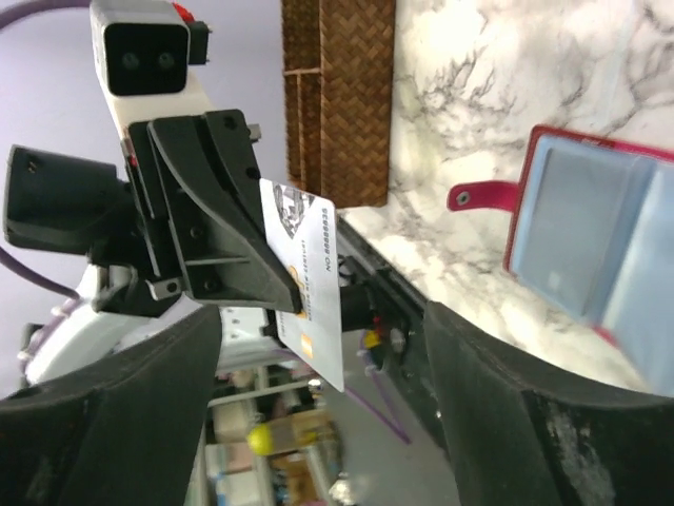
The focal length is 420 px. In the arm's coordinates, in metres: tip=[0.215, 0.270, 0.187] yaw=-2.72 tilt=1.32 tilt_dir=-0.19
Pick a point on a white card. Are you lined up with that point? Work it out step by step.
White card: at (305, 285)
Where the gripper would land if lowered straight down: (648, 264)
Offset right in the image ≈ -0.029 m
Offset up in the image ≈ 0.000 m
Image right, in the arm's axes = (cos(yaw), sin(yaw)) = (cos(-2.72), sin(-2.72)) = (-0.912, -0.409)
Image up, in the arm's axes = (-sin(yaw), cos(yaw)) = (0.409, -0.912)
Move = offset right * image right + offset up * image up = -0.029 * (-0.912, -0.409) + 0.000 * (0.409, -0.912) = (0.026, 0.012) m
New position = tip + move = (0.215, 0.270) + (0.026, 0.012) = (0.241, 0.282) m
Distance to move = sqrt(0.026^2 + 0.012^2) = 0.029 m
Lined up (within 0.02 m)? 0.029 >= 0.02, so no
